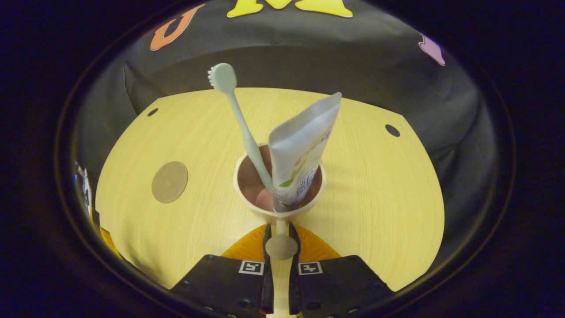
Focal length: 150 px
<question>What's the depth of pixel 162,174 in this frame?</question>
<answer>8.2 in</answer>
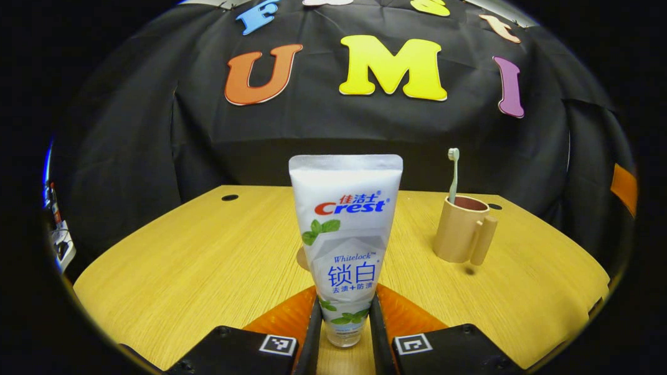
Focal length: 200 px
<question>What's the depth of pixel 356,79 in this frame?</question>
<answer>20.9 in</answer>
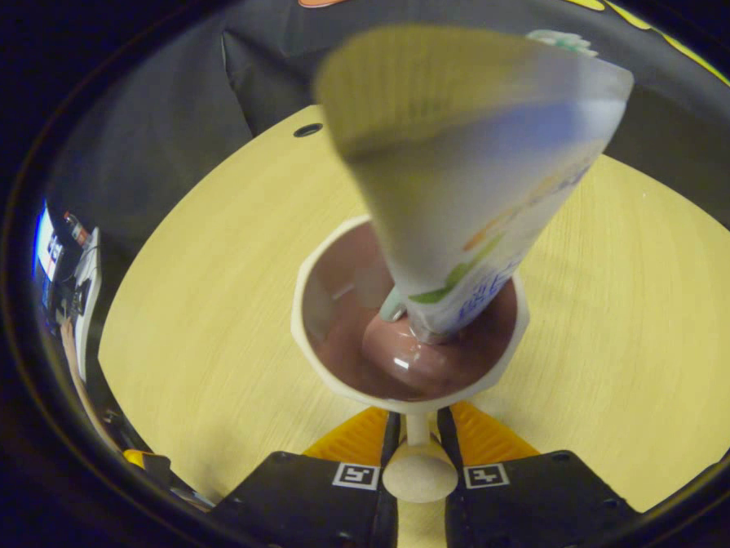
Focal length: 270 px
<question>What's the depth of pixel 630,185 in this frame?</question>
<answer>7.4 in</answer>
